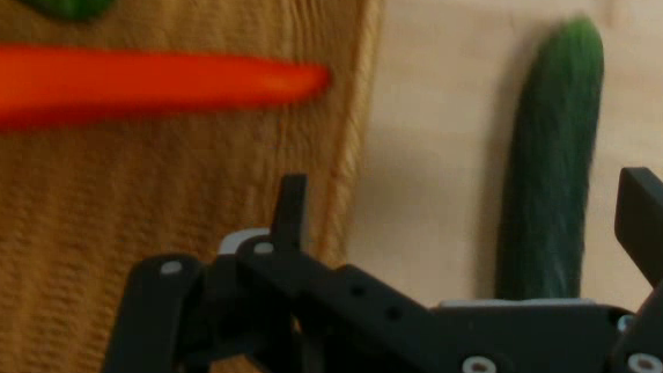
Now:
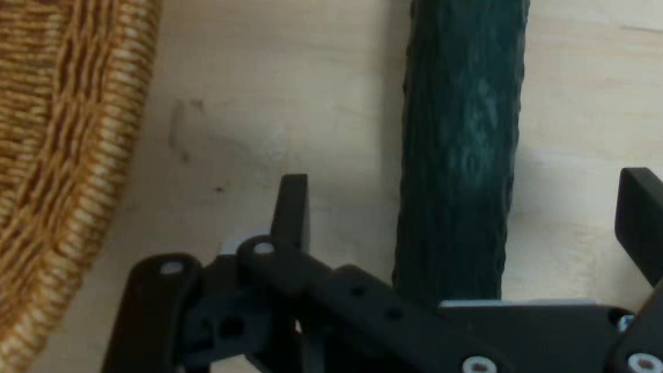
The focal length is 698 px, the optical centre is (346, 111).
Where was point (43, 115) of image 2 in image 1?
hidden
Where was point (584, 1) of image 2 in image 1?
hidden
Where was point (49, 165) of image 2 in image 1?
hidden
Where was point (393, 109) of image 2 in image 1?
[487, 271]
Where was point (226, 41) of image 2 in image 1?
[367, 212]
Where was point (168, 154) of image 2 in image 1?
hidden
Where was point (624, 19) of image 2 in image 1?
hidden
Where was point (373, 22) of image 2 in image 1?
[473, 204]
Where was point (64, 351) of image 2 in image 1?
out of view
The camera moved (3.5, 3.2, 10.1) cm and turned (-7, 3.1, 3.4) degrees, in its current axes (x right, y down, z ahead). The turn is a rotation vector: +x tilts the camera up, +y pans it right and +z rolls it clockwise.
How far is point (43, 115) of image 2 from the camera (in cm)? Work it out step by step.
Match in image 1: hidden, so can't triangulate
Depth ≈ 23.3 cm
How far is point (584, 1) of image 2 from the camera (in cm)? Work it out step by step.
Match in image 1: hidden, so can't triangulate
Depth ≈ 25.3 cm
